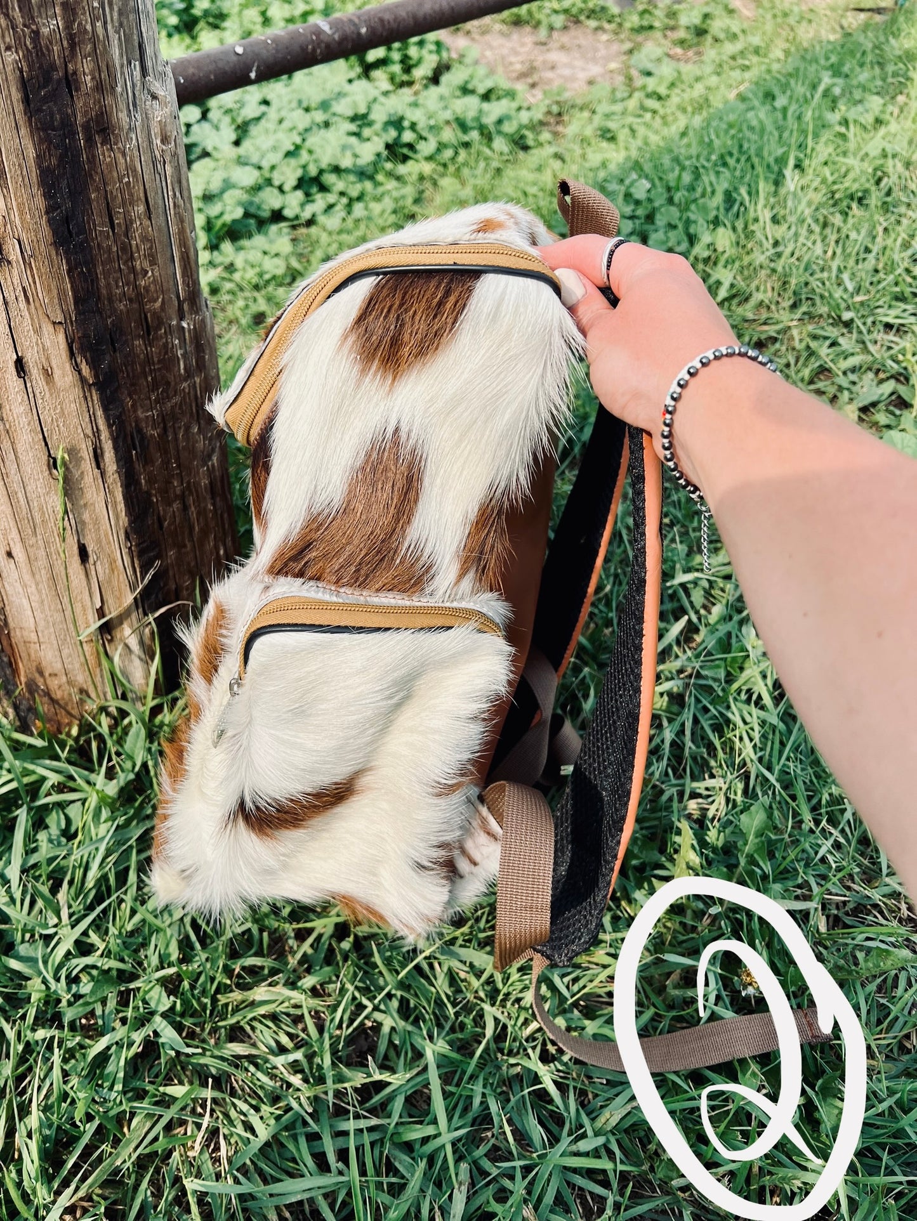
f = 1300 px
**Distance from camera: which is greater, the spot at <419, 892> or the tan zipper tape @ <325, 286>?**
The spot at <419, 892>

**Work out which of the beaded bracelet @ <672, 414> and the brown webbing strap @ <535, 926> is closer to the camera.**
The beaded bracelet

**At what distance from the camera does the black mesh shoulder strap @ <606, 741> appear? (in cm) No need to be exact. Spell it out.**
Seventy-one centimetres

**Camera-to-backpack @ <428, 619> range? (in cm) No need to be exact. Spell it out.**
Sixty-three centimetres

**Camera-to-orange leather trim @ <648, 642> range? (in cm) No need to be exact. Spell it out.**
Sixty-six centimetres

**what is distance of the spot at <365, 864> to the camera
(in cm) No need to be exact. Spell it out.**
Seventy-two centimetres

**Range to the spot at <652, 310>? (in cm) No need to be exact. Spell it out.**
Sixty-one centimetres

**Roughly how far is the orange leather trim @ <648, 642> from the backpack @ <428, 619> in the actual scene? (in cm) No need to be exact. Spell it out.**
Twelve centimetres

